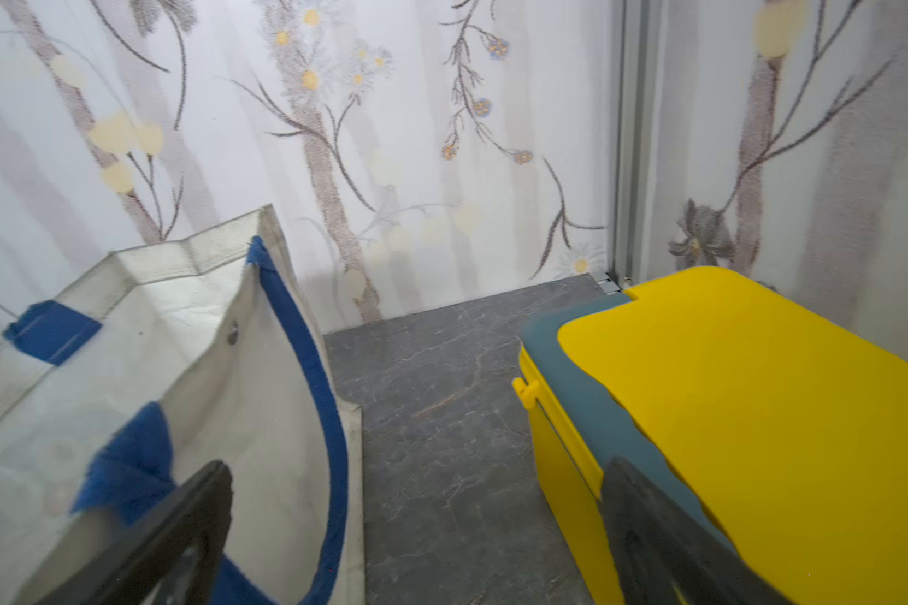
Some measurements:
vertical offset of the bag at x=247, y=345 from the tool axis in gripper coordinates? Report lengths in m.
Down 0.037 m.

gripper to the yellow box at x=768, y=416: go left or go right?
Right.

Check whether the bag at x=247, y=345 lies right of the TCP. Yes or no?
No.

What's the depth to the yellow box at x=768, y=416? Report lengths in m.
0.165 m.

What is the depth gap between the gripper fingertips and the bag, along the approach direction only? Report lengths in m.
0.104 m.

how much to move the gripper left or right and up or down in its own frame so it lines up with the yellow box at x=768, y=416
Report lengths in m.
Right 0.159 m, then down 0.039 m.

